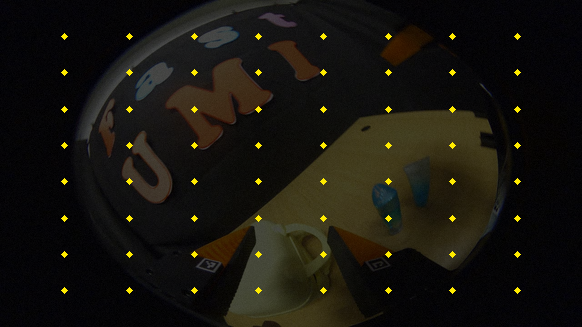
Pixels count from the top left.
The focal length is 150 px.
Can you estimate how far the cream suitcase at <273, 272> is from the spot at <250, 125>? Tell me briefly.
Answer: approx 62.0 centimeters
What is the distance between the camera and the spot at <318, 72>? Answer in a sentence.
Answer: It's roughly 63.7 centimeters from the lens.
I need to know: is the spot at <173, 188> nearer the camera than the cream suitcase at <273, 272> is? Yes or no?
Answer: no
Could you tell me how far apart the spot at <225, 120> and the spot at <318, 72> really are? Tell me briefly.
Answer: Roughly 57.0 centimeters in a straight line.
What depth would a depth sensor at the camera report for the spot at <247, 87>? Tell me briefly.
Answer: 55.3 centimeters from the camera.
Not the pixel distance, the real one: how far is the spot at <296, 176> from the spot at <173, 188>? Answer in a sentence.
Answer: It's about 65.9 centimeters.
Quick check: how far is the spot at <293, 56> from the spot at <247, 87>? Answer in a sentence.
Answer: The distance is about 34.6 centimeters.
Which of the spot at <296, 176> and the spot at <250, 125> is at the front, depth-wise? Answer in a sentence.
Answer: The spot at <250, 125> is nearer.
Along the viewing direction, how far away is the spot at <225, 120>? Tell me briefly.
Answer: 56.4 centimeters, roughly.
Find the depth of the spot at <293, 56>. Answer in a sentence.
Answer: I'd say 57.8 centimeters.
